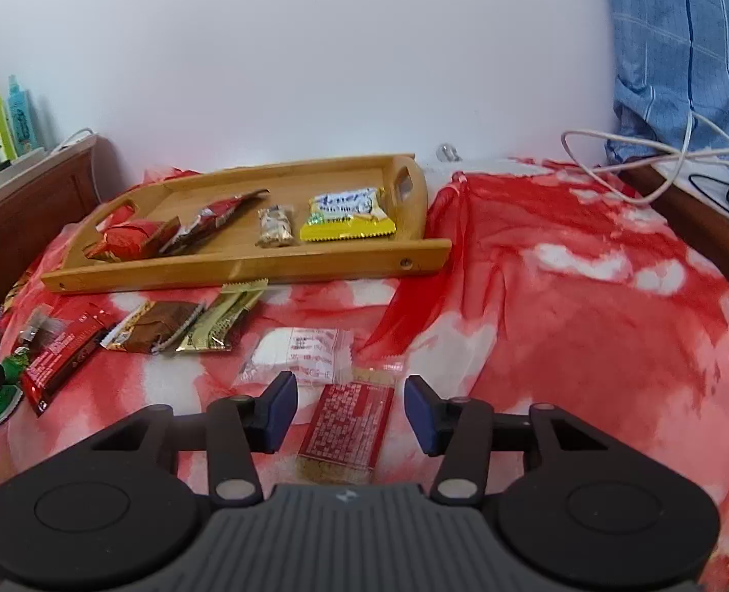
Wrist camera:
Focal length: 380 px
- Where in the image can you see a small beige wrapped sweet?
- <276, 227>
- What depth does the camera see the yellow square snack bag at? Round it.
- 32 centimeters or so.
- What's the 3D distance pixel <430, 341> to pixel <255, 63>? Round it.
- It's about 57 centimeters.
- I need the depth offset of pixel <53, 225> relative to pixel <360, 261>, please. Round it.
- Roughly 21 centimeters farther from the camera.
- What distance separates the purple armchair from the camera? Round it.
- I can't see the purple armchair here.
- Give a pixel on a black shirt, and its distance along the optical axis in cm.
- This photo doesn't show any black shirt.
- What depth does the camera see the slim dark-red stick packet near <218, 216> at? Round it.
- I'd say 35 centimeters.
